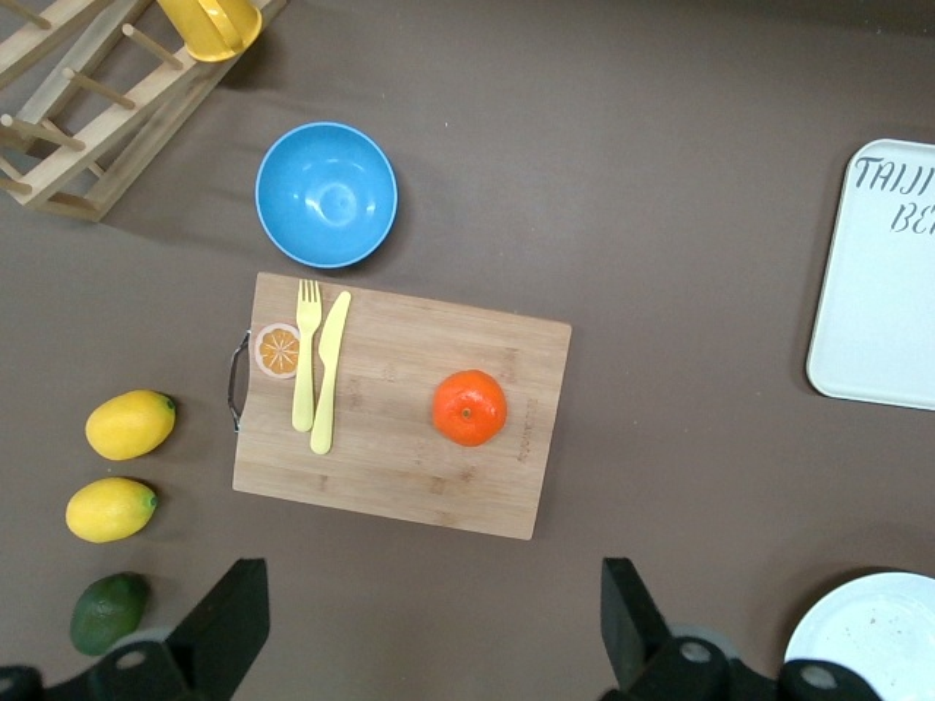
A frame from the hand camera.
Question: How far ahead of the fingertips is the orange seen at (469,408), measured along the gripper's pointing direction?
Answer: 15 inches

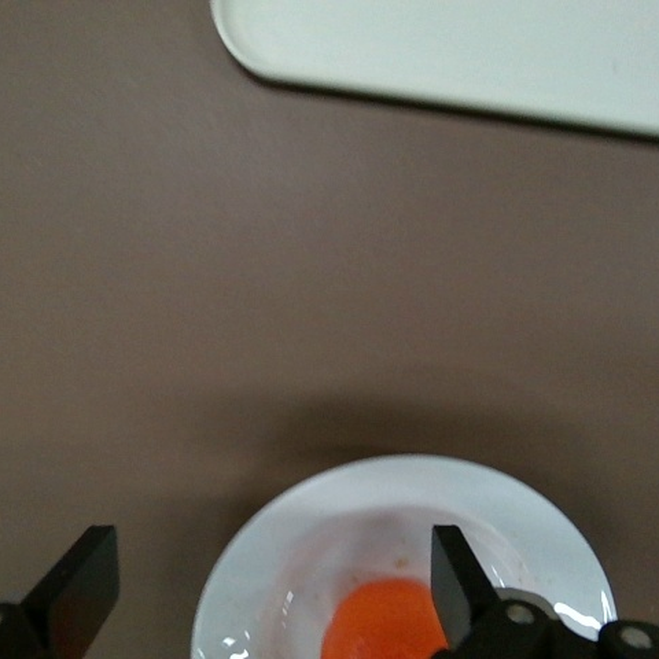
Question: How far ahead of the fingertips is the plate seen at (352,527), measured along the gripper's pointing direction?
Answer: 5 inches

